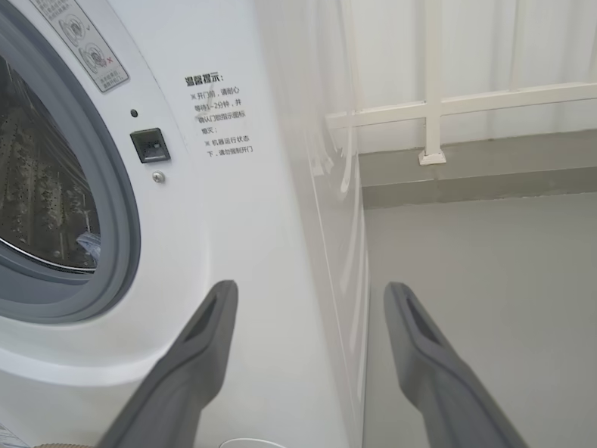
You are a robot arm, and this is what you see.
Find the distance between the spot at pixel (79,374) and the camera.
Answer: 40.6 cm
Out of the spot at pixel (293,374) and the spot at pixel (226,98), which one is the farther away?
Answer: the spot at pixel (293,374)
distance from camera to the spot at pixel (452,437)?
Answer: 6.2 cm
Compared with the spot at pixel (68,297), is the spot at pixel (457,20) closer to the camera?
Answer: no
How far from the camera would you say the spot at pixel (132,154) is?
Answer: 26.4 cm
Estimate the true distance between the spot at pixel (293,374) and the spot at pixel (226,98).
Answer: 23.7 cm
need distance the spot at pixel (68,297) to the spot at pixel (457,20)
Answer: 109.0 cm
